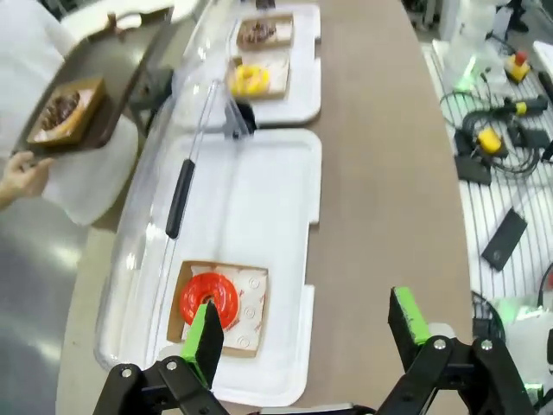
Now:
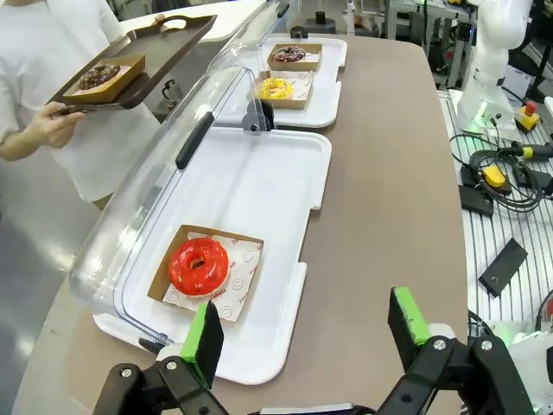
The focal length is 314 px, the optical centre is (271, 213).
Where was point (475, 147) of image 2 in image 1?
[467, 107]
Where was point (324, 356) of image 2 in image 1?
[341, 369]
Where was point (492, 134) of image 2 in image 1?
[483, 89]
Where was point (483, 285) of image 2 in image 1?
[486, 260]
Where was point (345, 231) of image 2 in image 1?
[346, 237]
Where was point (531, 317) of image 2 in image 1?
[534, 290]
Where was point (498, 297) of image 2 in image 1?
[501, 272]
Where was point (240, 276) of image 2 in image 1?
[250, 304]
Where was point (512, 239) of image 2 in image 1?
[512, 209]
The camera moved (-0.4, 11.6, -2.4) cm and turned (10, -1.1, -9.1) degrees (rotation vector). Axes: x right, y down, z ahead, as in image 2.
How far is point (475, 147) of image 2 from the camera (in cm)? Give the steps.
In image 1: (467, 107)
Lens distortion: too large to triangulate
Depth by eye ≈ 77.5 cm
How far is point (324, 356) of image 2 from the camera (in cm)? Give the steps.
In image 1: (341, 369)
Lens distortion: too large to triangulate
Depth by eye ≈ 38.8 cm
